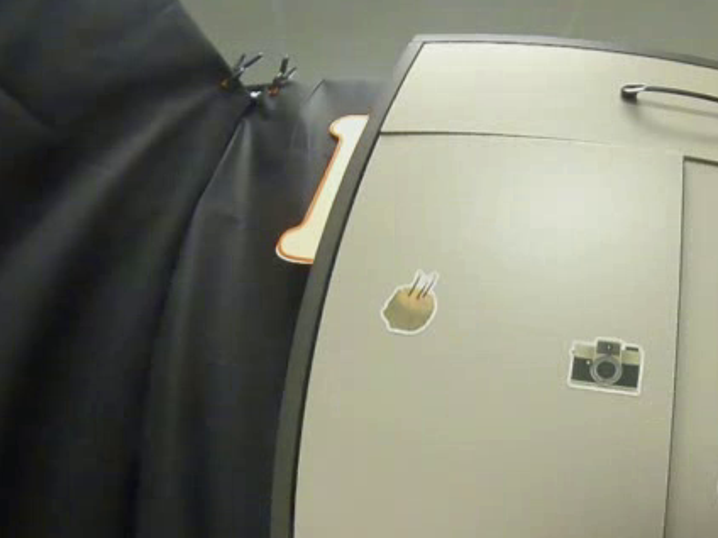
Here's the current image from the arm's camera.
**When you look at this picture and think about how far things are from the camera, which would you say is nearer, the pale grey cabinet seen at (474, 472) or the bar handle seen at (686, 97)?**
The pale grey cabinet.

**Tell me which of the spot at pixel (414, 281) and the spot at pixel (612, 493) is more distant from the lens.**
The spot at pixel (414, 281).

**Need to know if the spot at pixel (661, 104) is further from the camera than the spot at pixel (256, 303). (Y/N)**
N.

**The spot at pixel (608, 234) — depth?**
12.8 inches.

